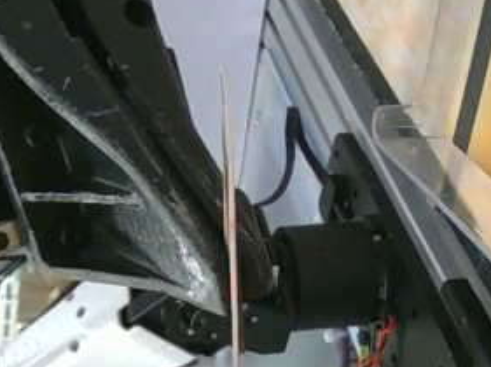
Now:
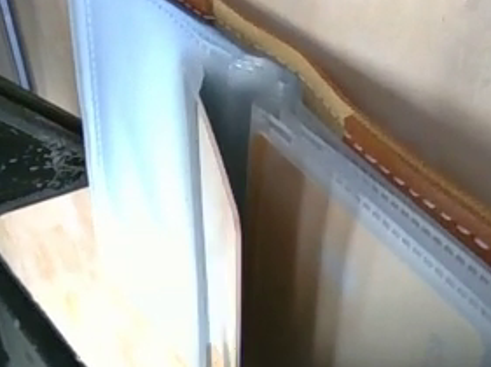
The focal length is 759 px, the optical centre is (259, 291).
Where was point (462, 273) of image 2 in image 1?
out of view
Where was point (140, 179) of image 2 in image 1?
out of view
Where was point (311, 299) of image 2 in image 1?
out of view
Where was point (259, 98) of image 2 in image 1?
out of view
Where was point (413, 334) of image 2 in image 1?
out of view
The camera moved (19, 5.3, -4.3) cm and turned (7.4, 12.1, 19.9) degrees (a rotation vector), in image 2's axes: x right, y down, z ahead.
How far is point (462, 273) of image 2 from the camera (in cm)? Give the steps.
Match in image 1: out of view, so can't triangulate
Estimated depth ≈ 9.9 cm
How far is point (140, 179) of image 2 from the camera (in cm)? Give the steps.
Match in image 1: out of view, so can't triangulate
Estimated depth ≈ 17.1 cm
